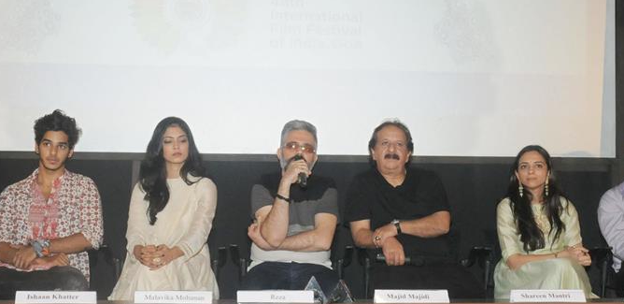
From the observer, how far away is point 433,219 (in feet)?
12.4

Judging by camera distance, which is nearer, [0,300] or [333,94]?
[0,300]

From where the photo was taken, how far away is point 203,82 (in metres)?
4.41

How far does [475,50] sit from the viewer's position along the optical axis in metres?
4.53

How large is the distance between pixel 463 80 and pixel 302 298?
2.20 metres

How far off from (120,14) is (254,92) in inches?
31.7

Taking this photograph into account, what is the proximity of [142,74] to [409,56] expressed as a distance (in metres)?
1.40

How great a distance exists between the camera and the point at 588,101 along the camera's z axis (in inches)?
180

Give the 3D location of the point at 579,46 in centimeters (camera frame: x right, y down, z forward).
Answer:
(145, -57, 458)

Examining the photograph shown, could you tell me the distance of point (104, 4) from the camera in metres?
4.40

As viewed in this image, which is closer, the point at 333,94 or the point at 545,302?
the point at 545,302

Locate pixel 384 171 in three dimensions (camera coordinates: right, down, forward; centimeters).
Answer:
(33, 9, 388)

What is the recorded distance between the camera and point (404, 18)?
451 cm

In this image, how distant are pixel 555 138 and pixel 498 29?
661 mm

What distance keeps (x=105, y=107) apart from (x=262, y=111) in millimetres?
811

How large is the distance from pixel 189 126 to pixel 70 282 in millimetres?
982

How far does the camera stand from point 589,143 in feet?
14.9

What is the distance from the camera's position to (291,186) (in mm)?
3845

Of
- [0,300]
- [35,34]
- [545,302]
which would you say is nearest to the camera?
[545,302]

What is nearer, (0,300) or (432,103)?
(0,300)

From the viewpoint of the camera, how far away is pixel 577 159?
179 inches

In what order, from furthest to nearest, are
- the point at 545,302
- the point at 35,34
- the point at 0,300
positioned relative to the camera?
the point at 35,34 → the point at 0,300 → the point at 545,302

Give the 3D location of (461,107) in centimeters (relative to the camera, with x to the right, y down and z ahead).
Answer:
(80, -24, 448)
